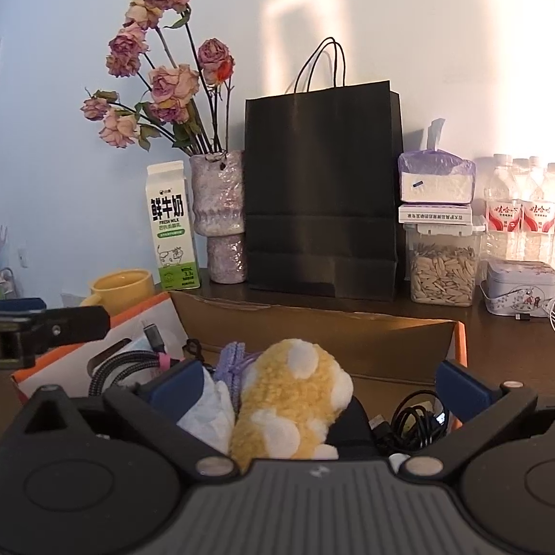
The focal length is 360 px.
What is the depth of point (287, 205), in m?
0.568
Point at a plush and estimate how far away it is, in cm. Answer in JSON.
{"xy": [291, 392], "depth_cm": 19.3}
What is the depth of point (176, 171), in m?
0.590
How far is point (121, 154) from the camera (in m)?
0.806
